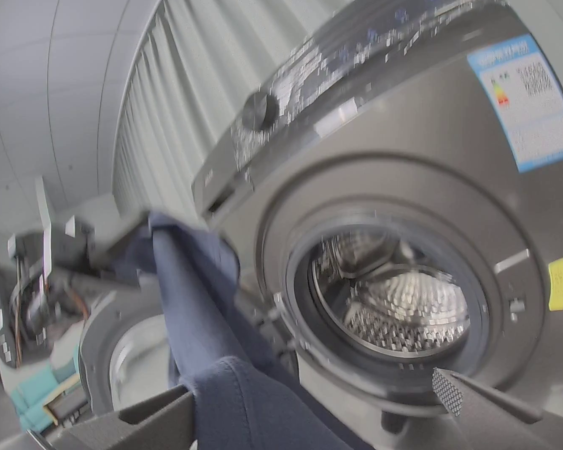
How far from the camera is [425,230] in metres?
0.196

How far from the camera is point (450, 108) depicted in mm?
145

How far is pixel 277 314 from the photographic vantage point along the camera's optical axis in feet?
1.366

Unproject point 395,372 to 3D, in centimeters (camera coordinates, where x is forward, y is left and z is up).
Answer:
(30.1, -19.8, -26.4)

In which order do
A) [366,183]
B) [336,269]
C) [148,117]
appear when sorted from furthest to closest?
[148,117]
[336,269]
[366,183]

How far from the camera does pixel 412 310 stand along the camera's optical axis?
47.6 centimetres

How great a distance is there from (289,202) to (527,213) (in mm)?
284

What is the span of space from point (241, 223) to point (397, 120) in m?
0.303

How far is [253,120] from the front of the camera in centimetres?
28.6

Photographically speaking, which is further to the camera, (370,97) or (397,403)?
(397,403)

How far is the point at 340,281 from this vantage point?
2.098 feet

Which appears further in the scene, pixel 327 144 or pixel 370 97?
pixel 327 144

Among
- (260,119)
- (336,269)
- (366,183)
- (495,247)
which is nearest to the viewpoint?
(495,247)

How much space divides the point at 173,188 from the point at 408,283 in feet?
5.847

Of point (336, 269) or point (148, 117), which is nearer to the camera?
point (336, 269)

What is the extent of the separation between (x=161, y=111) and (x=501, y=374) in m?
2.193

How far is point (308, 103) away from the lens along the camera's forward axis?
0.232 m

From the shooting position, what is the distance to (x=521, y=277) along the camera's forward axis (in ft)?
0.421

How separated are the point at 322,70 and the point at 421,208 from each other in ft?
0.590

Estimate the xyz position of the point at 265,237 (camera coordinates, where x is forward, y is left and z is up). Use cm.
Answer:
(38.3, 2.8, -2.1)

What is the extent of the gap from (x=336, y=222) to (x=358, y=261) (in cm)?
38.7

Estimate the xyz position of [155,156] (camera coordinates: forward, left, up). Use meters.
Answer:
(1.859, 1.118, 0.618)

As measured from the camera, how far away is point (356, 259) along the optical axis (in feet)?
1.999
